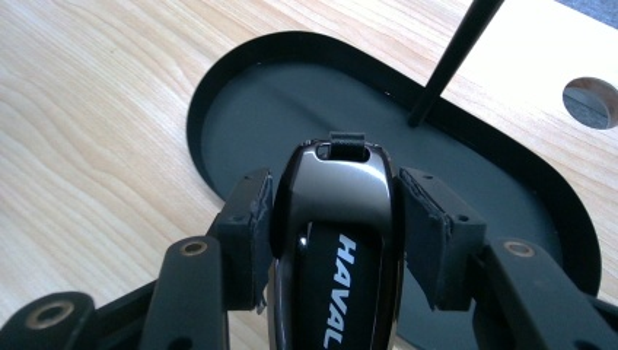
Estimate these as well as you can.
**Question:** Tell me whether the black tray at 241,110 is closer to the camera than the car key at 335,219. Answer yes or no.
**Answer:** No.

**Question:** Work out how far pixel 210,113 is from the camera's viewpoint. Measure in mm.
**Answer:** 263 mm.

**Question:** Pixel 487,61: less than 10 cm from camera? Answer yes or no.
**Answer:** No.

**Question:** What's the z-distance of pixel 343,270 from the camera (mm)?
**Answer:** 80 mm.

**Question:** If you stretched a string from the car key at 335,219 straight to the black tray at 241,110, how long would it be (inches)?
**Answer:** 8.1 in.

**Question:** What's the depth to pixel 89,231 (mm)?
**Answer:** 237 mm.

